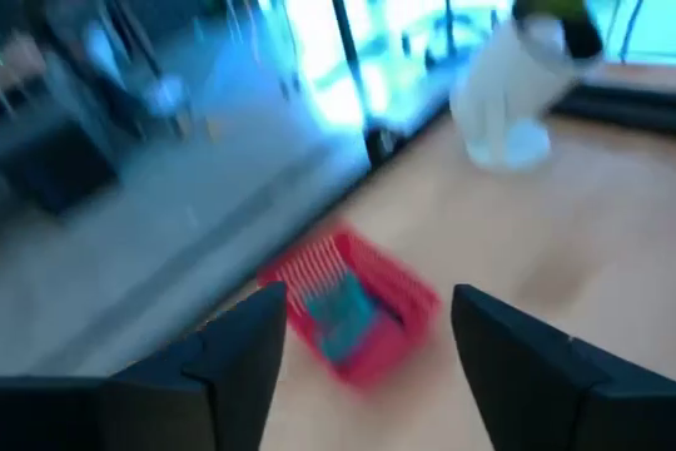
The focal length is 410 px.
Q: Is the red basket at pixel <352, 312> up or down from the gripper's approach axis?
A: Down.
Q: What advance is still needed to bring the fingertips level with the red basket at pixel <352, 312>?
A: 24 cm forward.
